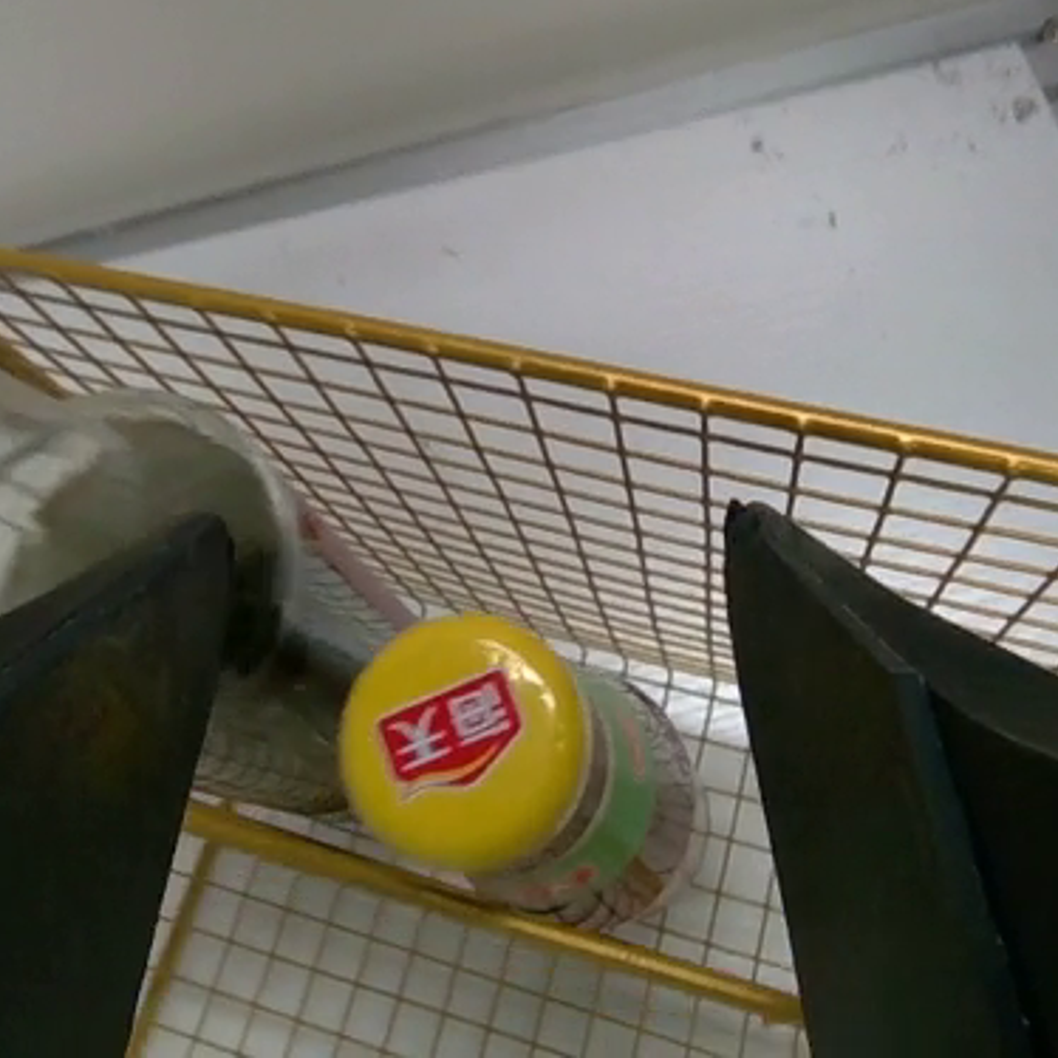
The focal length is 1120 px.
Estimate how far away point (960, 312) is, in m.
0.408
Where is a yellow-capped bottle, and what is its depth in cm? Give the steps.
Pixel: (513, 768)
Edge pixels: (470, 879), (581, 669)
Apparent span = √((581 − 470)² + (879 − 669)²) = 238 px
Real span ≈ 3.2 cm
Distance from the camera = focal length × real span ÷ apparent span = 1120 × 3.2 ÷ 238 = 15.1 cm
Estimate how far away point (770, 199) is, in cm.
44.3
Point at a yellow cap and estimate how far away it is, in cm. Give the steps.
Pixel: (462, 731)
Edge pixels: (418, 859), (512, 625)
Apparent span = √((512 − 418)² + (859 − 625)²) = 252 px
Real span ≈ 3.3 cm
Distance from the camera = focal length × real span ÷ apparent span = 1120 × 3.3 ÷ 252 = 14.7 cm
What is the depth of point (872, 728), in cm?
8.8
